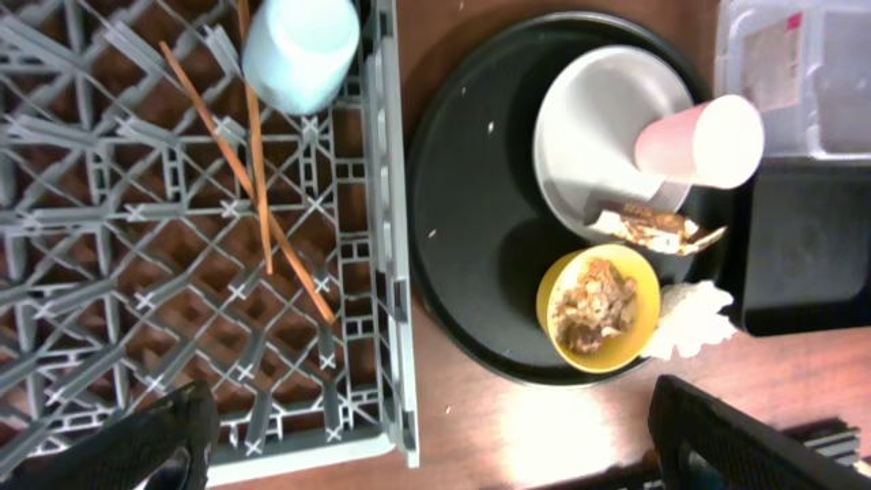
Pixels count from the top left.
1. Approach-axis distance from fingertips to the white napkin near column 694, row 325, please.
Along the gripper's pointing direction, the white napkin near column 694, row 325 lies ahead of the fingertips by 25.8 centimetres.
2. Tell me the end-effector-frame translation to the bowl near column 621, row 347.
The fingertips will meet the bowl near column 621, row 347 after a gripper-frame move of 17.9 centimetres right, 20.5 centimetres down and 27.0 centimetres forward.
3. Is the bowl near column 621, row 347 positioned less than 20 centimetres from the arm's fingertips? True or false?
false
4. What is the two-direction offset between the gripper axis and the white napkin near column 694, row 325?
The sideways and vertical offset from the gripper's axis to the white napkin near column 694, row 325 is 23.6 centimetres right and 17.0 centimetres down.
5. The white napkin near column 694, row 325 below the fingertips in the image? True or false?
False.
